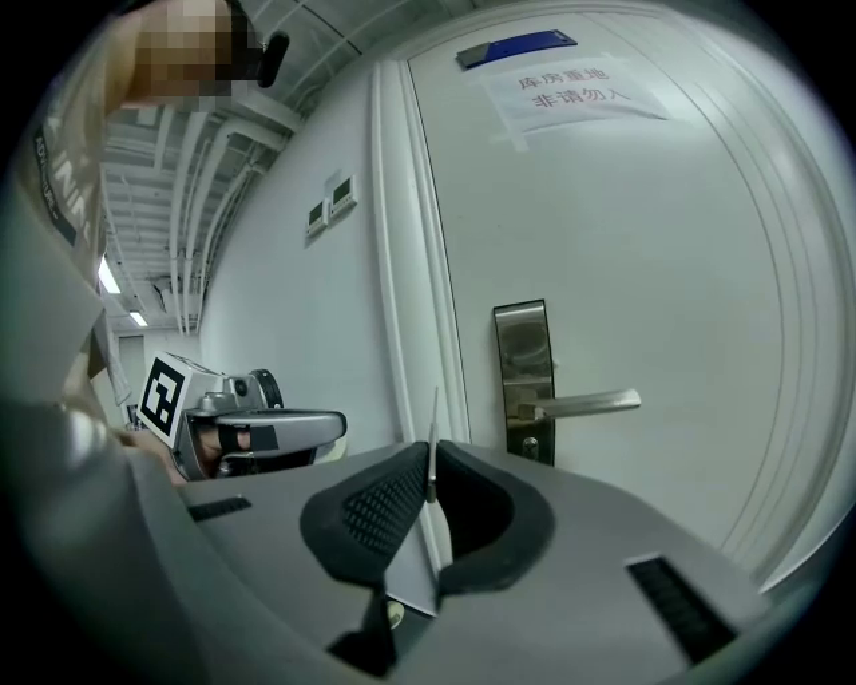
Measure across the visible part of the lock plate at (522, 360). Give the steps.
Actual size ≈ 7.1 cm
Edges: (501, 386), (555, 381)
Size in pixels = √((555 - 501)² + (386 - 381)²) = 54 px
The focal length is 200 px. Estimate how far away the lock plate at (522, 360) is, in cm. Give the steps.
Distance from the camera = focal length · actual size / size in pixels = 200 · 7.1 / 54 = 26.3 cm
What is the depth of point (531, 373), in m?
0.248
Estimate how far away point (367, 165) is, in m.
0.368
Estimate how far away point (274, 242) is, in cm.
60.5
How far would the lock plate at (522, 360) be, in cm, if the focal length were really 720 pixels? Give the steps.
Distance from the camera = focal length · actual size / size in pixels = 720 · 7.1 / 54 = 94.7 cm
